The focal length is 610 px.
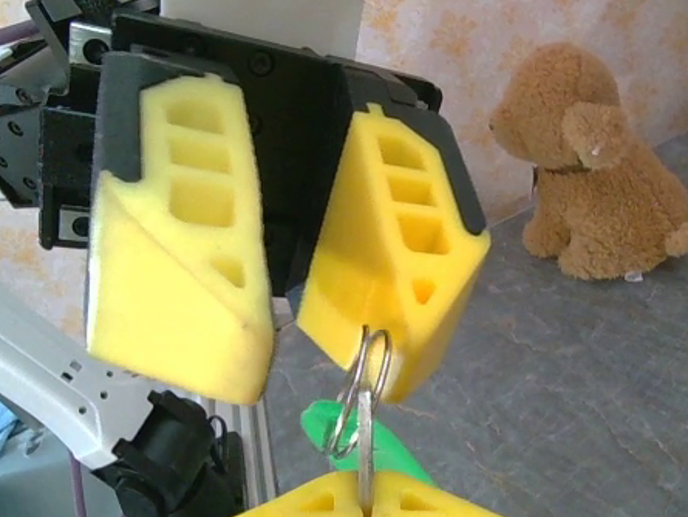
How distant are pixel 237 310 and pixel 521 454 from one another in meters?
0.45

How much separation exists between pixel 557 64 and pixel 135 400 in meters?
0.45

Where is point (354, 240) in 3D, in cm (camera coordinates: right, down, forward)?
(0.2, -0.4, 12.7)

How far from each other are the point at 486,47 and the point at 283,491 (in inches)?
21.62

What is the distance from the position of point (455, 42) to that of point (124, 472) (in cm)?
57.3

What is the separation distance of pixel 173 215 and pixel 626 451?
1.488 feet

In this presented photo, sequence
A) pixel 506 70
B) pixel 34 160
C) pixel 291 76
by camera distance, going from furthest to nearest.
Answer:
pixel 506 70
pixel 34 160
pixel 291 76

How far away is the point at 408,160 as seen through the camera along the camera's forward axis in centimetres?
13.6

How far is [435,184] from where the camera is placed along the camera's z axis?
128 millimetres

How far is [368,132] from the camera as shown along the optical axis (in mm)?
133

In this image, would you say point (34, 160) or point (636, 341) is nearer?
point (34, 160)

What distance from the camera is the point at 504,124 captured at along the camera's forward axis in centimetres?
58.1

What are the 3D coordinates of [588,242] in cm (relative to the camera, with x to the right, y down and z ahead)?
(24.1, -1.6, 58.5)

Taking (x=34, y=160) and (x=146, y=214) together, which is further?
(x=34, y=160)

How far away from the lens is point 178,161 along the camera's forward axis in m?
0.11

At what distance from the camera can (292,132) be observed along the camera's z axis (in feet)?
0.51

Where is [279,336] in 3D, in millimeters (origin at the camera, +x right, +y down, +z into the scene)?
(-81, 98, 763)

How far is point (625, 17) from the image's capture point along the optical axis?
2.431 ft

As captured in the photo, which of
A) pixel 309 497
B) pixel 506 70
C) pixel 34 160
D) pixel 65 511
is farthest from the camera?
pixel 506 70

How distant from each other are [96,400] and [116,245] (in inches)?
15.92

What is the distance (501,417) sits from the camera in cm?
52.3

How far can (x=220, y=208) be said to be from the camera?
0.10 meters

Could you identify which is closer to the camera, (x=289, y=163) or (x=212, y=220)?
(x=212, y=220)
